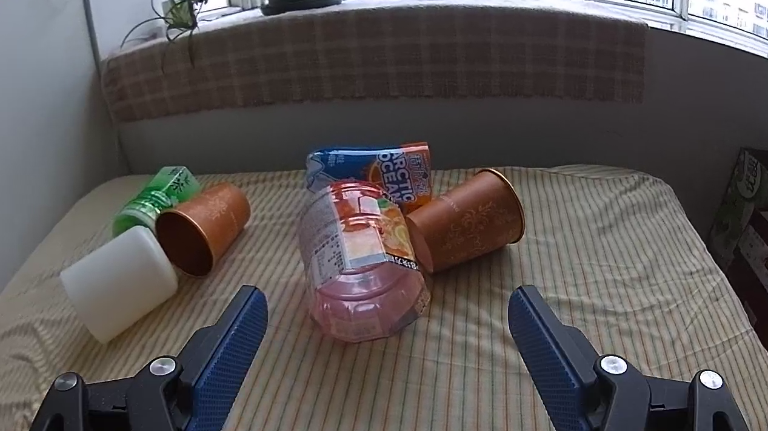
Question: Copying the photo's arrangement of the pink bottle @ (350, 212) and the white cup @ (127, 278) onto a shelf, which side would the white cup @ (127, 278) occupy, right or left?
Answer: left

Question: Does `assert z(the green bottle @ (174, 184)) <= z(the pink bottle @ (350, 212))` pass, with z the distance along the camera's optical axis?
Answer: no

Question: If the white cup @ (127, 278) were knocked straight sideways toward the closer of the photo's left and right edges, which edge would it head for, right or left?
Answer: left

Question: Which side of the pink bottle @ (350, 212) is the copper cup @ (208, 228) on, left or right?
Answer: left

